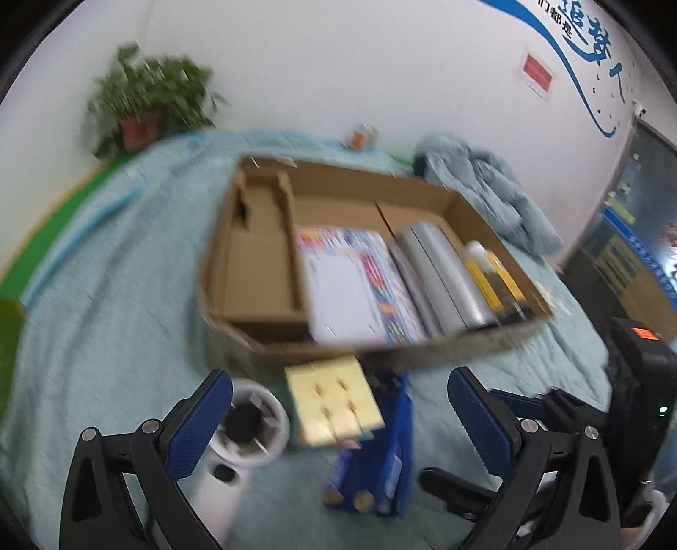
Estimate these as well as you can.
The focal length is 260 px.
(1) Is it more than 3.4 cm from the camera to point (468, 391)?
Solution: yes
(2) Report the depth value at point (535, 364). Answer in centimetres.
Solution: around 31.9 cm
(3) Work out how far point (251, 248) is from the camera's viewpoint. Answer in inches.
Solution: around 10.4 in
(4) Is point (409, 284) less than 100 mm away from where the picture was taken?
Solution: no
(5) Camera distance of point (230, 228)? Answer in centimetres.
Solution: around 26.3 cm
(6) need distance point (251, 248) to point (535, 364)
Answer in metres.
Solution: around 0.441 m
